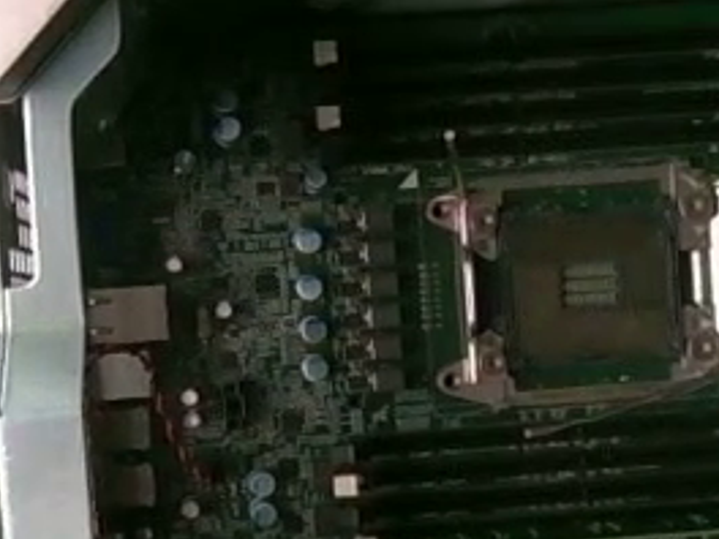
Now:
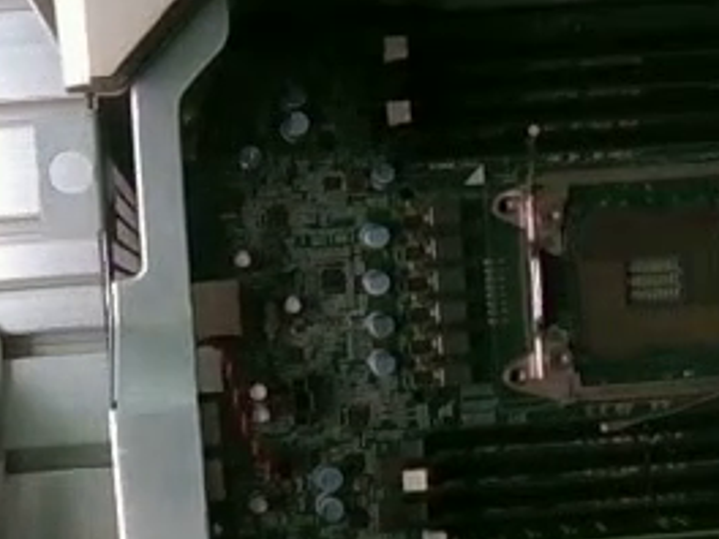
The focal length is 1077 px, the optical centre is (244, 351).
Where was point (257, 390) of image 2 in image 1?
[188, 395]
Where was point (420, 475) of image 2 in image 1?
[350, 480]
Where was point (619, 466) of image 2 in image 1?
[555, 471]
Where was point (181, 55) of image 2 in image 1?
[71, 63]
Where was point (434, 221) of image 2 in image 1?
[367, 226]
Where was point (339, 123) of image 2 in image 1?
[272, 128]
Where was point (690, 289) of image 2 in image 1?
[625, 294]
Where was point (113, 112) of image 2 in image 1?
[10, 120]
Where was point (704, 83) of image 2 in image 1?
[638, 86]
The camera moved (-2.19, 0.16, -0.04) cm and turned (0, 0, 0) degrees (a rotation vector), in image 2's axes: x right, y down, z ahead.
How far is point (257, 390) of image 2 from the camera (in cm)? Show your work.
In image 1: (188, 395)
Lens distortion: small
With the camera's turn undone = (188, 395) rotated by (0, 0, 0) degrees = (188, 395)
Disparity in x = 188 - 257 = -69 px
Pixels from centre = 188 - 244 = -56 px
Depth = (focal length * move right - pixels from centre * move ahead) / disparity = (1077 * (-2.19) - (-56) * (-0.04)) / (-69) = (-2358.63 - 2.24) / (-69) = -2360.87 / (-69) = 34.2 cm
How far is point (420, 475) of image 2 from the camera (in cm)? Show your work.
In image 1: (350, 480)
Lens distortion: small
With the camera's turn undone = (350, 480) rotated by (0, 0, 0) degrees = (350, 480)
Disparity in x = 350 - 420 = -70 px
Pixels from centre = 350 - 244 = 106 px
Depth = (focal length * move right - pixels from centre * move ahead) / disparity = (1077 * (-2.19) - 106 * (-0.04)) / (-70) = (-2358.63 - (-4.24)) / (-70) = -2354.39 / (-70) = 33.6 cm
